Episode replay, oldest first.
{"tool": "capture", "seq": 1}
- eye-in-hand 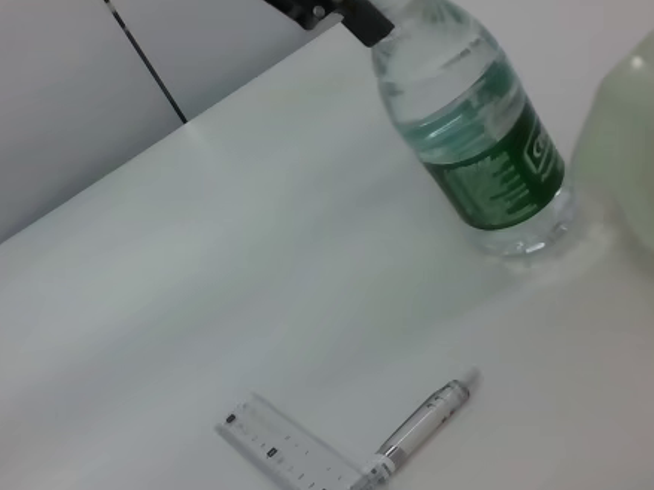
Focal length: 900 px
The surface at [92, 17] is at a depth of seventy-seven centimetres.
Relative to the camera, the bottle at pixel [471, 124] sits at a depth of forty centimetres.
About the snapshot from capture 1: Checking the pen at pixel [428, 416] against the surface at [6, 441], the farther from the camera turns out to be the surface at [6, 441].
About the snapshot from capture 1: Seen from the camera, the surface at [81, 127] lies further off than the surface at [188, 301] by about twenty-two centimetres.
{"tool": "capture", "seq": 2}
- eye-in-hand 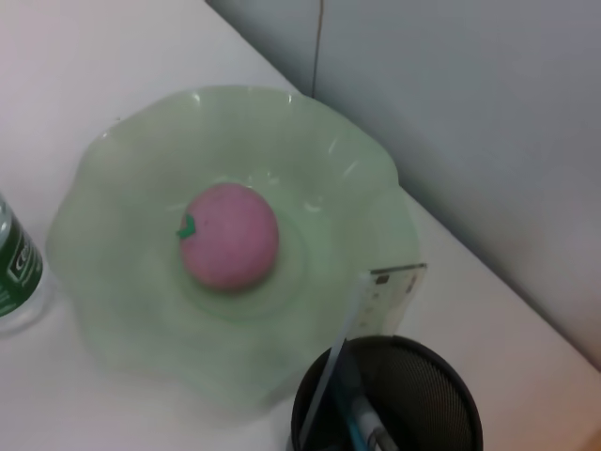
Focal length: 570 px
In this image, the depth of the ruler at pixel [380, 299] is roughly twenty-four centimetres.
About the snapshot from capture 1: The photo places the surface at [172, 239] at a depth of sixty-seven centimetres.
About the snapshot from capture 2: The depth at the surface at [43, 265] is thirty-five centimetres.
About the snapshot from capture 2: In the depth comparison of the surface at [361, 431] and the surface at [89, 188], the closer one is the surface at [361, 431].
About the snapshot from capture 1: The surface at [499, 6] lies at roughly seventy-two centimetres from the camera.
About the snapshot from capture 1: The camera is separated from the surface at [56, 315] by sixty-six centimetres.
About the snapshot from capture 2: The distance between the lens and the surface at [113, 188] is thirty-six centimetres.
